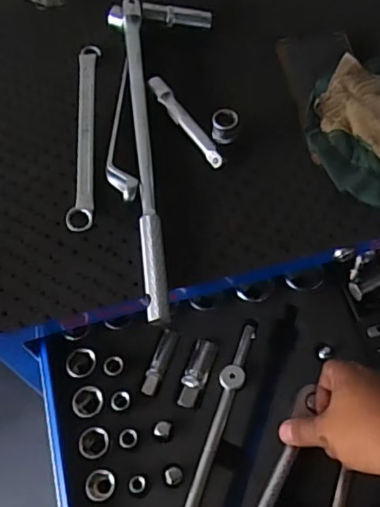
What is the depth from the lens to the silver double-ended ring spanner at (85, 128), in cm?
53.5
